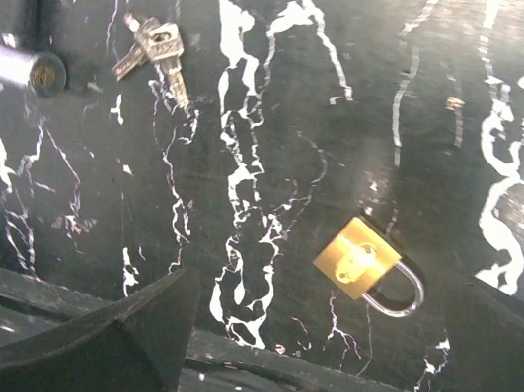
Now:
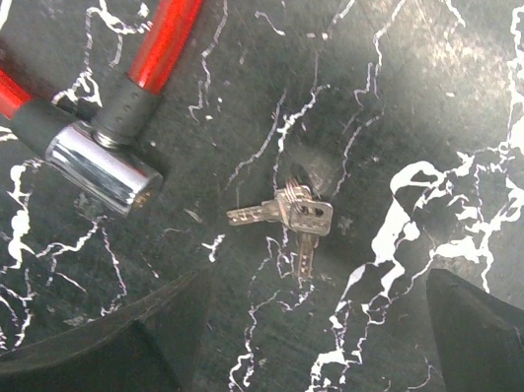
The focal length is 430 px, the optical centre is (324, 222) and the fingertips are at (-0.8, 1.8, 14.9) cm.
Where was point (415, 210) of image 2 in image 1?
out of view
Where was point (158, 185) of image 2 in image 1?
[61, 69]
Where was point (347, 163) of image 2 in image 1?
out of view
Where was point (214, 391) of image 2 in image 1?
[169, 250]
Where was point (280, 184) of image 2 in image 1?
[135, 27]
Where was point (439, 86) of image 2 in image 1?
out of view
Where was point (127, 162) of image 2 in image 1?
[27, 53]
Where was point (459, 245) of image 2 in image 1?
[287, 15]
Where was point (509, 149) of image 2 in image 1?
out of view
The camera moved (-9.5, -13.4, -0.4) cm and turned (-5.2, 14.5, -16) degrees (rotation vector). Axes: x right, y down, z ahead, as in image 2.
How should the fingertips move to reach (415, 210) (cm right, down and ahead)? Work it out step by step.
In image 1: out of view, so can't triangulate
Depth ~ 18.7 cm
Right of the camera = (x - centre x) * depth / focal length = (415 - 324) * 18.7 / 430 = 4.0 cm
Down from the camera = (y - centre y) * depth / focal length = (210 - 222) * 18.7 / 430 = -0.5 cm
Offset = (right, down, depth) - fingertips = (4.0, -0.5, 18.7) - (-0.8, 1.8, 14.9) = (4.8, -2.3, 3.8) cm
If I closed now, would that point be between the fingertips? no
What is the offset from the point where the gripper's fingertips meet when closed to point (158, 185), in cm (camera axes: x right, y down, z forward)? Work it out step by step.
In image 1: (61, 69)
Lens distortion: small
Corrected for the turn = (61, 69) rotated by (5.2, -14.5, 16) degrees = (-60, -119)
Shift in y = -119 - 185 = -304 px
Pixels from centre = -119 - 222 = -341 px
Depth = (focal length * move down - pixels from centre * move ahead) / shift = (430 * (-13.4) - (-341) * (-0.4)) / (-304) = (-5762 - 136.4) / (-304) = -5898.4 / (-304) = 19.4 cm
Right of the camera = (x - centre x) * depth / focal length = (158 - 324) * 19.4 / 430 = -7.5 cm
Down from the camera = (y - centre y) * depth / focal length = (185 - 222) * 19.4 / 430 = -1.7 cm
Offset = (right, down, depth) - fingertips = (-7.5, -1.7, 19.4) - (-0.8, 1.8, 14.9) = (-6.7, -3.5, 4.5) cm
If I closed now, would that point be between the fingertips? no
